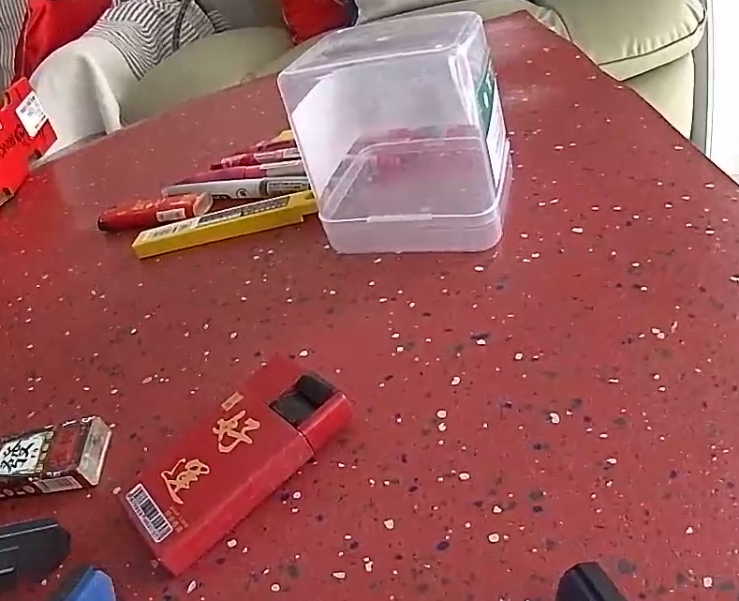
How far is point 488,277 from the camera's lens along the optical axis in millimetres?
199

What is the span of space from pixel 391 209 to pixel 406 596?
138 mm

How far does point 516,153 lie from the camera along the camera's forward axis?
26.7cm

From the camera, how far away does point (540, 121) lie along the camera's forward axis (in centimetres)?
28.9

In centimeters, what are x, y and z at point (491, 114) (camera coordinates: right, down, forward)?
(4.4, -6.9, 20.2)

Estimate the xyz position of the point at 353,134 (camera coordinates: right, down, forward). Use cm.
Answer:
(-0.5, -5.9, 20.0)

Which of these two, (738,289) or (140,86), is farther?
(140,86)

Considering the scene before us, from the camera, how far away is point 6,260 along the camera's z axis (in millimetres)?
351

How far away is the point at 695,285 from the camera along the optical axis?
172 mm

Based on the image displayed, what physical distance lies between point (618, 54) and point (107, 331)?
0.769m

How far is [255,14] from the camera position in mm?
1336

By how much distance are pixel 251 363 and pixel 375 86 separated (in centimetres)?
10.3

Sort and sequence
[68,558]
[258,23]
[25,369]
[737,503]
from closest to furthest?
[737,503] < [68,558] < [25,369] < [258,23]

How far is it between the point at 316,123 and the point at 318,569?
148 millimetres

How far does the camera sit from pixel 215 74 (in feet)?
2.985

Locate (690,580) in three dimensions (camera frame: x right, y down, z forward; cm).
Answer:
(7.3, 5.8, 10.3)

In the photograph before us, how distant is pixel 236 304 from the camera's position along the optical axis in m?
0.224

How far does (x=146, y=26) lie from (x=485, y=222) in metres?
1.232

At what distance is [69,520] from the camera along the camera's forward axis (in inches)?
6.22

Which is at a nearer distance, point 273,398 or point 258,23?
point 273,398

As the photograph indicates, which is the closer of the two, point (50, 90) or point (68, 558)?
point (68, 558)

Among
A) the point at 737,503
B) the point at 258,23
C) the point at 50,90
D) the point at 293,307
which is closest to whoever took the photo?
the point at 737,503

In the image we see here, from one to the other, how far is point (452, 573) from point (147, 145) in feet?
1.371
